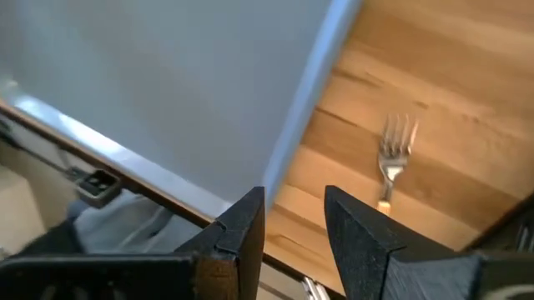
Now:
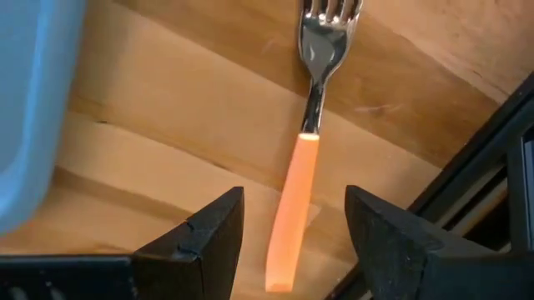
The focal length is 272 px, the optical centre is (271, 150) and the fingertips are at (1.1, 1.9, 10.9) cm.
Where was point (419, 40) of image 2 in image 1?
[450, 163]
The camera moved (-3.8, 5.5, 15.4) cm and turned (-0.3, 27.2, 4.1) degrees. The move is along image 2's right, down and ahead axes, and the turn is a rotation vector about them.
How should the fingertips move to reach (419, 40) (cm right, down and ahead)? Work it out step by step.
Same point in image 1: (450, 163)
Lens distortion: small
Without the rotation = (450, 163) rotated by (0.3, -27.2, -4.1) degrees = (301, 153)
Parallax in x = 301 - 419 = -118 px
Pixels from centre = 301 - 271 = 30 px
Depth = (focal length × move right - pixels from centre × move ahead) / parallax = (272 × (-3.8) - 30 × 15.4) / (-118) = (-1033.6 - 462) / (-118) = -1495.6 / (-118) = 12.7 cm
Right of the camera = (x - centre x) × depth / focal length = (419 - 271) × 12.7 / 272 = 6.9 cm
Down from the camera = (y - centre y) × depth / focal length = (40 - 150) × 12.7 / 272 = -5.1 cm
From the fingertips = (right, down, depth) - fingertips = (6.9, -5.1, 12.7) - (1.1, 1.9, 10.9) = (5.8, -7.0, 1.8) cm
Would the fingertips close on that exact spot? no
